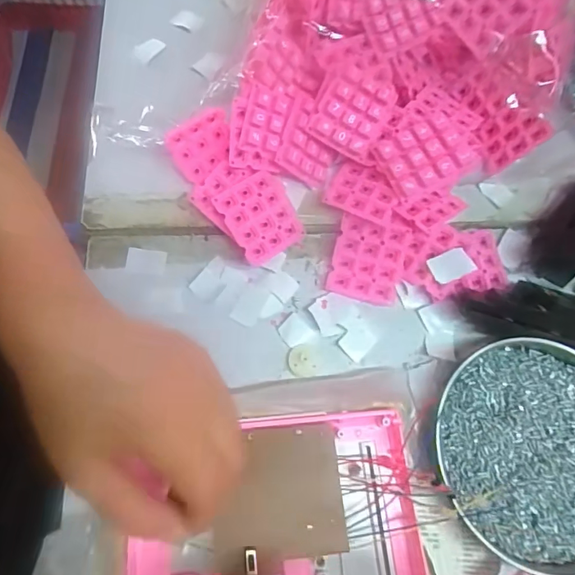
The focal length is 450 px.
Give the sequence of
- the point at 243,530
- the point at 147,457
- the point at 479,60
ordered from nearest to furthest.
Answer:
the point at 147,457 < the point at 243,530 < the point at 479,60

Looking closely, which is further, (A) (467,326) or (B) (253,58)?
(A) (467,326)

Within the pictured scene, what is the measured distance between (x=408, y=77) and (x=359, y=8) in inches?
2.55

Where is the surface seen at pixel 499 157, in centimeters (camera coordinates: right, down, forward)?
(16.7, -10.4, 36.2)

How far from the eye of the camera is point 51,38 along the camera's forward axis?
124.6 centimetres

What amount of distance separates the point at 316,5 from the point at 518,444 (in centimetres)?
33.4

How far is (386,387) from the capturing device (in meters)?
0.304

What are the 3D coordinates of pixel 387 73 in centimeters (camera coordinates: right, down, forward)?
(7.6, -16.5, 34.1)

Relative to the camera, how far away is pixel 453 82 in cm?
37.4

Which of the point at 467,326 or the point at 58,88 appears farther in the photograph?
the point at 58,88

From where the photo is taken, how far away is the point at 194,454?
0.650 feet

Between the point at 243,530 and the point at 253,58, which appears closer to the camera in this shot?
the point at 243,530

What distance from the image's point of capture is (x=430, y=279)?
13.34 inches

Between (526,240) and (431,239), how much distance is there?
8.2 cm

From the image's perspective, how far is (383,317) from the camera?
1.127 feet

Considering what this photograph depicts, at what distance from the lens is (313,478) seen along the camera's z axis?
0.890ft

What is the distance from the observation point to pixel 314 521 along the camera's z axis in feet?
0.879

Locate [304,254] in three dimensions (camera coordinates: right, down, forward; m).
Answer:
(0.013, -0.027, 0.353)

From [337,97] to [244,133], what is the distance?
0.238ft

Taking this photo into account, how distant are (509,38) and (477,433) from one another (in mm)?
280

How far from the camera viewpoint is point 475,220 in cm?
36.2

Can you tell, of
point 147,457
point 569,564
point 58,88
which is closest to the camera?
point 147,457

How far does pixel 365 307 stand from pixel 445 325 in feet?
0.197
